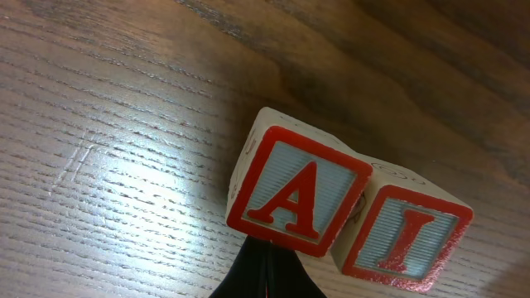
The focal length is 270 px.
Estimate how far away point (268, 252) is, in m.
0.073
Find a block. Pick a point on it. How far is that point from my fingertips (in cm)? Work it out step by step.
Where the fingertips would meet: at (262, 246), depth ~ 9.5 cm
Block: at (402, 233), depth ~ 7.1 cm
Ahead = object depth - fingertip depth = 7.1 - 9.5 = -2.4 cm
Right of the fingertips ~ 3.8 cm
Down from the fingertips ~ -1.2 cm
Distance = sqrt(ahead**2 + right**2 + down**2) = sqrt((-2.4)**2 + 3.8**2 + (-1.2)**2) = 4.7 cm
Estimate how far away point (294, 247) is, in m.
0.073
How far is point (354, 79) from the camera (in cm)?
8.9
